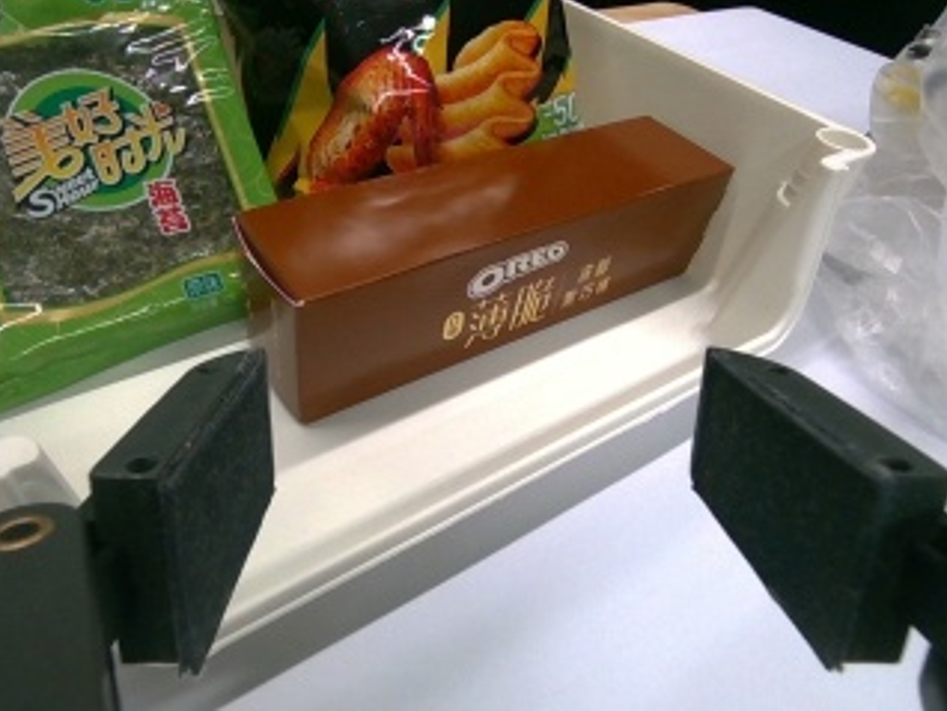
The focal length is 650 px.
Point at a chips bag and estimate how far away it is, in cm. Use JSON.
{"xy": [412, 87], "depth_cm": 21.9}
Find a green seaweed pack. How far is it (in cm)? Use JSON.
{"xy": [67, 177], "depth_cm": 21.1}
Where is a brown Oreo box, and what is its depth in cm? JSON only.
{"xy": [486, 266], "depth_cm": 20.5}
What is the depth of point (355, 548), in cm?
15.4
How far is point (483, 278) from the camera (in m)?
0.208
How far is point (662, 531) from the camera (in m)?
0.193
